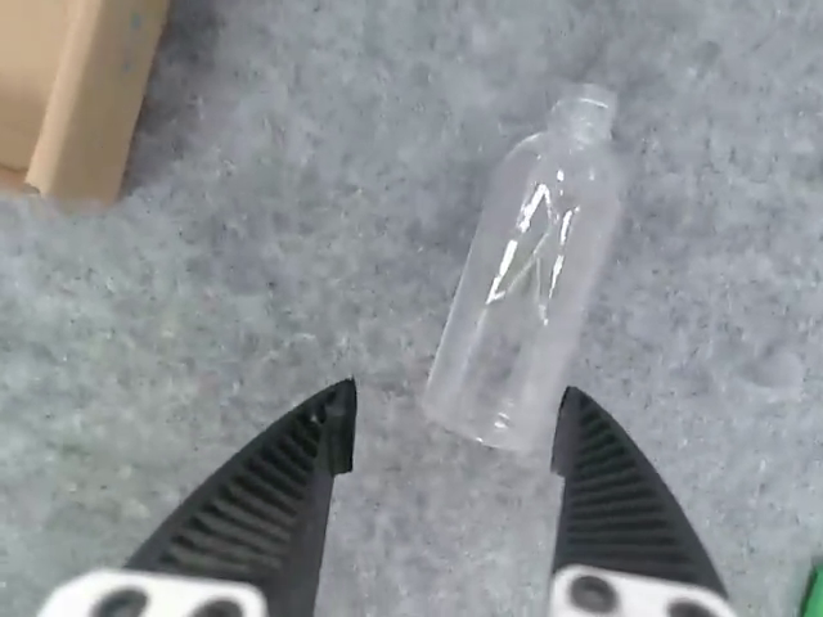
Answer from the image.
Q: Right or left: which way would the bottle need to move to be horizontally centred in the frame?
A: Left.
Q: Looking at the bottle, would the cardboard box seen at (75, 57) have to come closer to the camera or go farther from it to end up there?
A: Farther.
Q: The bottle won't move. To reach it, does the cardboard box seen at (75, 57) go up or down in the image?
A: Down.
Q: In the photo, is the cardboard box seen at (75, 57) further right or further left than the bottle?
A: Left.
